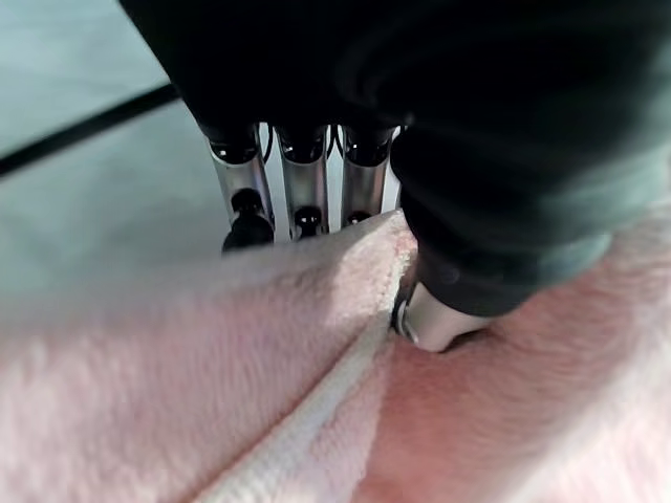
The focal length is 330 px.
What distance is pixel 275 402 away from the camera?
0.398 ft

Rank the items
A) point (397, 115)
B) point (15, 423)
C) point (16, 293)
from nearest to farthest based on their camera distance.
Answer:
point (397, 115)
point (15, 423)
point (16, 293)

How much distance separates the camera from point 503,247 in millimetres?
65

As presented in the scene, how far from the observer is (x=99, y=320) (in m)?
0.127

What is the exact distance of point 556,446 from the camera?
11.3cm

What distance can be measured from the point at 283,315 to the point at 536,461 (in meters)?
0.104

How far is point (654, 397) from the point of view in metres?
0.112

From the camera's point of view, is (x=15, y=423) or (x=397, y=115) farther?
(x=15, y=423)

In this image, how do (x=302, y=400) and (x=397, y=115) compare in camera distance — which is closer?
(x=397, y=115)

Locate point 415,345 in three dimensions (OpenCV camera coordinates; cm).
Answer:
(2.9, 3.0, 13.2)

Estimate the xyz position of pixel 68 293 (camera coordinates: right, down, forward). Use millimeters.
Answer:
(-150, 13, 180)

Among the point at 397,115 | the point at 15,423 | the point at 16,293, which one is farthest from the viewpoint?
the point at 16,293

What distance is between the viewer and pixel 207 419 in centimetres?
11.6

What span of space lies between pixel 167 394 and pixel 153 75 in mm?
157

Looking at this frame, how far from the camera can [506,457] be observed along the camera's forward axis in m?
0.116

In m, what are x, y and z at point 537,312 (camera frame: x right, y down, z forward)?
(0.064, 0.014, 0.108)

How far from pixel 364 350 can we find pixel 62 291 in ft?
0.557

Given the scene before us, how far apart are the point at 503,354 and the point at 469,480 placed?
0.048 m

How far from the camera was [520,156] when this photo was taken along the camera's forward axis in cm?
5.0

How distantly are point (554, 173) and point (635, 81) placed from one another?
1.4 centimetres

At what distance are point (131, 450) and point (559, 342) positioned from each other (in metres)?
0.145

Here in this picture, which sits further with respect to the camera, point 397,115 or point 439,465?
point 439,465

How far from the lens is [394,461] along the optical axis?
5.08 inches
